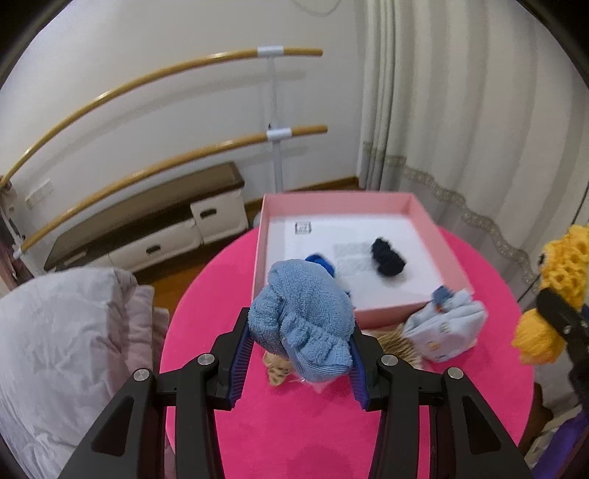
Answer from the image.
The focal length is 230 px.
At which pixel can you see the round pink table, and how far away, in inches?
x=295, y=435, 6.2in
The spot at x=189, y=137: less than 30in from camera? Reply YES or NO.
NO
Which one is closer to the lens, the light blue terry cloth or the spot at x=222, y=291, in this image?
light blue terry cloth
